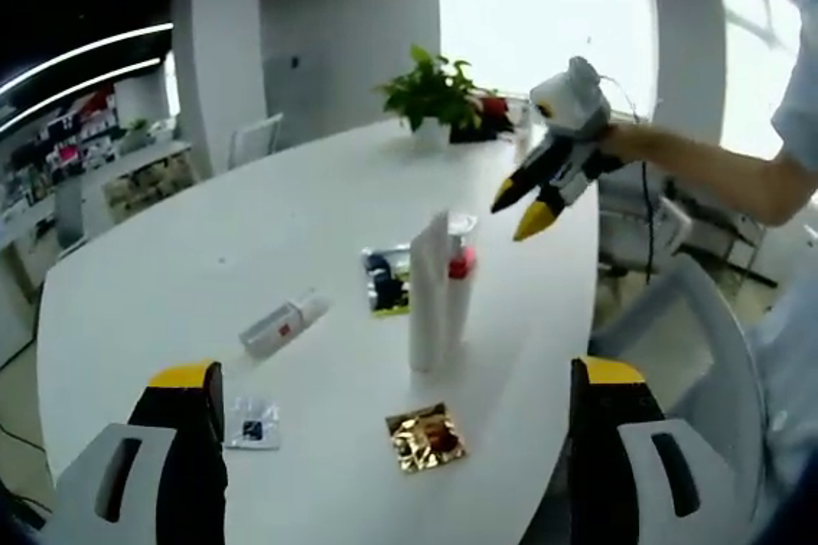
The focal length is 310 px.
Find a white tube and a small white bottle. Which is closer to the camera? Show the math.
White tube: at (427, 294), depth ≈ 22.3 cm
Small white bottle: at (280, 323), depth ≈ 34.9 cm
Compare the depths: 22.3 < 34.9
Closer to the camera: white tube
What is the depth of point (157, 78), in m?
3.81
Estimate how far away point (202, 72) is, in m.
1.93
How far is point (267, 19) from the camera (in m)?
2.63
